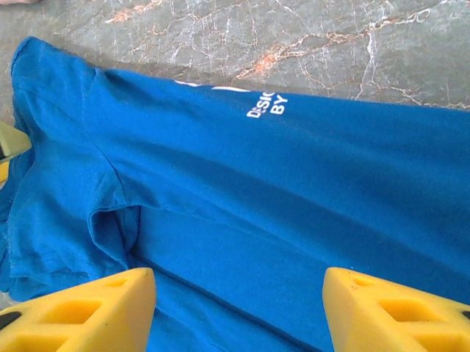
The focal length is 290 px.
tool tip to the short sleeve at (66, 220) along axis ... 13.2 cm.
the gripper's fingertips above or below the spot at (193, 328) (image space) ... Above.
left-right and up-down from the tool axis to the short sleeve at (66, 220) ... 14.7 cm left, 7.0 cm down.
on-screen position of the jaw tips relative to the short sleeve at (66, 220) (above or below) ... Below.
